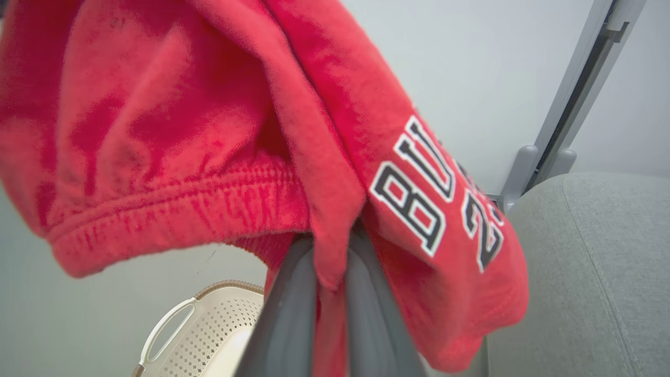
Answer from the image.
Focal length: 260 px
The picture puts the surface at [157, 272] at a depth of 65.6 centimeters.
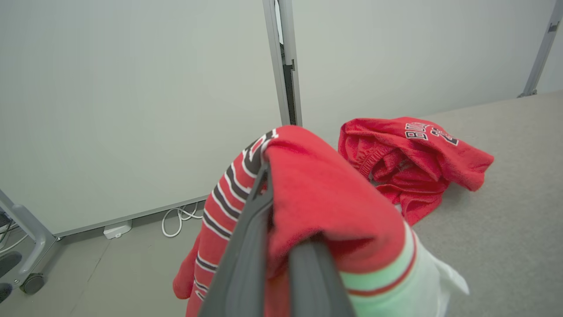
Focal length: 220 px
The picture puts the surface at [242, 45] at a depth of 60.0 centimeters.
